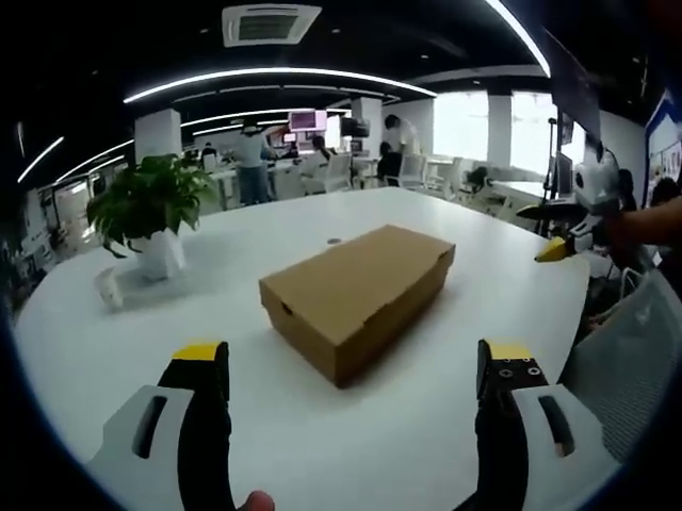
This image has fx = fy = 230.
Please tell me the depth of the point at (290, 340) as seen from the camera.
28.9 cm

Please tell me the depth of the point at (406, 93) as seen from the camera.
531.9 cm

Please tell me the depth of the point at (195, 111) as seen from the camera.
417.6 cm

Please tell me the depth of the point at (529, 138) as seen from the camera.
317.8 cm

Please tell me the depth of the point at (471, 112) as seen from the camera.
409.8 cm

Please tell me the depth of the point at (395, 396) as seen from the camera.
22.1 cm

